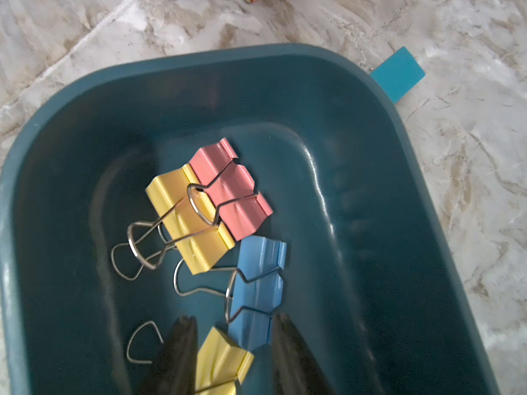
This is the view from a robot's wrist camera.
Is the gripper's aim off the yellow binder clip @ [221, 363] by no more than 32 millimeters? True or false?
False
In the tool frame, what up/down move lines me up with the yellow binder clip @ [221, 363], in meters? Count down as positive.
0.055
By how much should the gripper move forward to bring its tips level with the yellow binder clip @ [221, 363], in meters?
0.022
